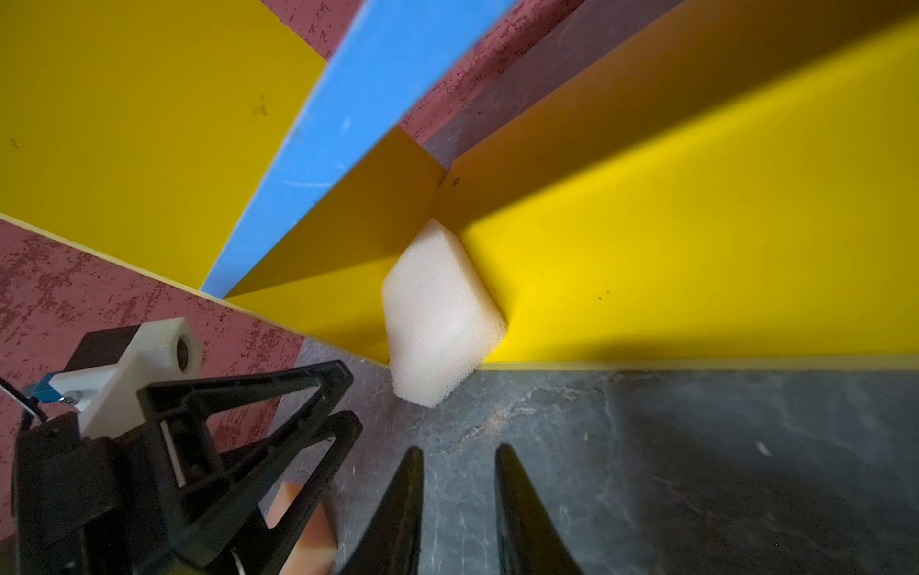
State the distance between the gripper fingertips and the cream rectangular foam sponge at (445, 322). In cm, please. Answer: approximately 9.1 cm
